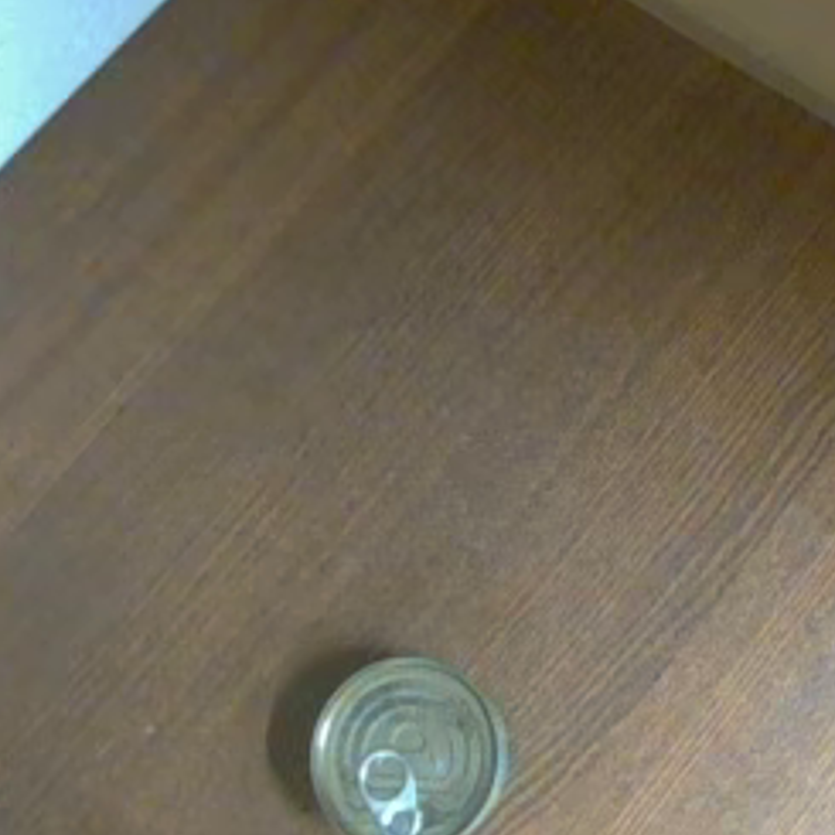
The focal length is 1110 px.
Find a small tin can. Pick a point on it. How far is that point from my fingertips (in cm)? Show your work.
Where the fingertips would meet: at (546, 787), depth: about 9.5 cm
Small tin can: at (410, 748), depth: about 43.6 cm
Ahead = object depth - fingertip depth = 43.6 - 9.5 = 34.1 cm
Right of the fingertips: about -5.4 cm
Down from the fingertips: about 11.0 cm
Straight-line distance = sqrt(ahead^2 + right^2 + down^2) = sqrt(34.1^2 + (-5.4)^2 + 11.0^2) = 36.2 cm
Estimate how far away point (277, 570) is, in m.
0.494
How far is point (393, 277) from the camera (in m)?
0.533
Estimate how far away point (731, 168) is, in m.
0.537
